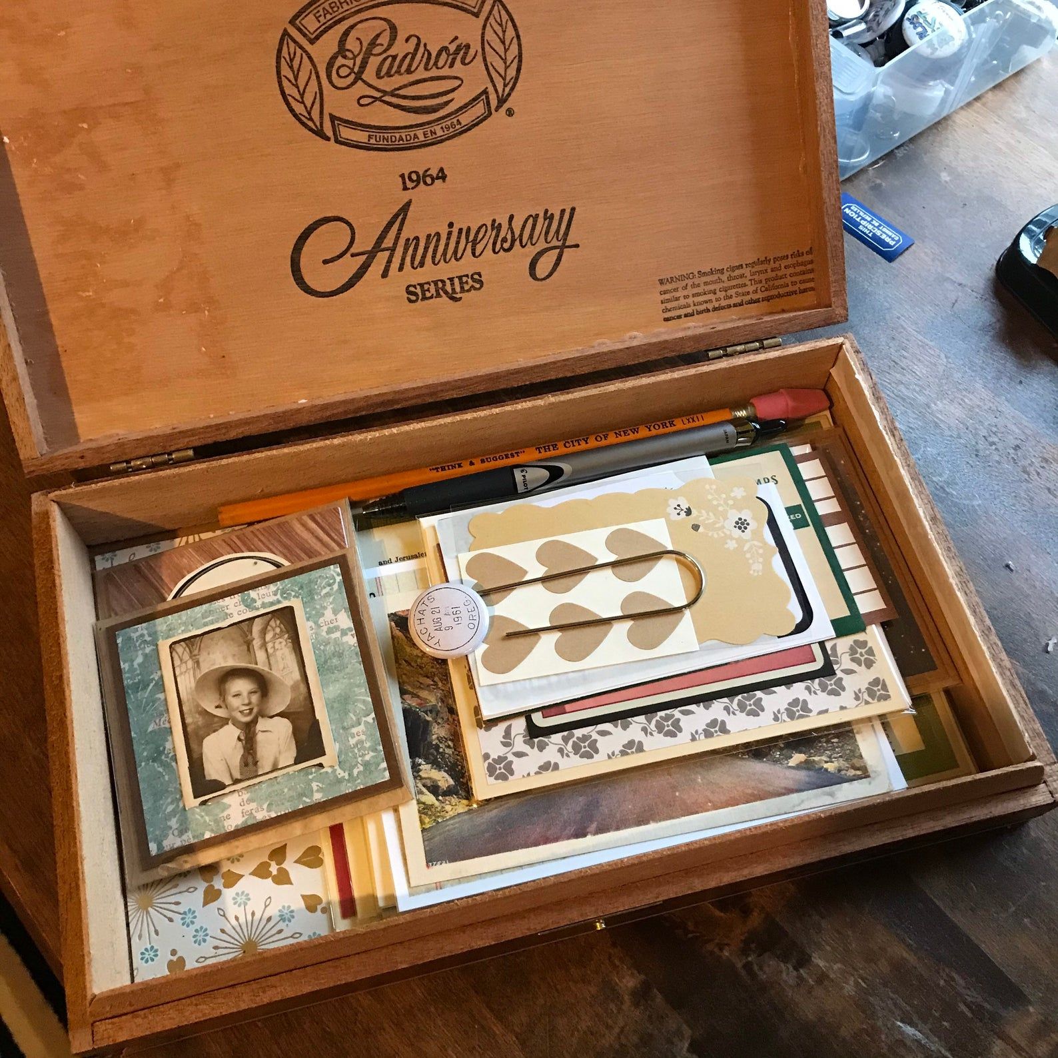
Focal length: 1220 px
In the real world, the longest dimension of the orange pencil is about 19.7 cm.
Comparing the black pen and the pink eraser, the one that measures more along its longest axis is the black pen.
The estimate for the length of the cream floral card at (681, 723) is 12.7 cm.
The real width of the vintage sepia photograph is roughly 5.0 cm.
